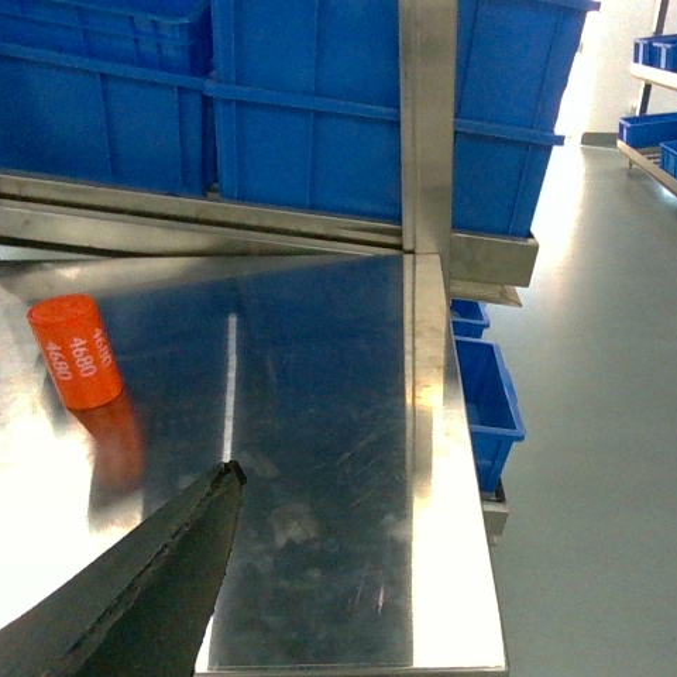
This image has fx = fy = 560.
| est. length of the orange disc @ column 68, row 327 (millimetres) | 93 |
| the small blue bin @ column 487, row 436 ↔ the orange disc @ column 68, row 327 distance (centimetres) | 78 |
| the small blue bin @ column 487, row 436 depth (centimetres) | 107 |
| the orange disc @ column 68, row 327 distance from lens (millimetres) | 429 |
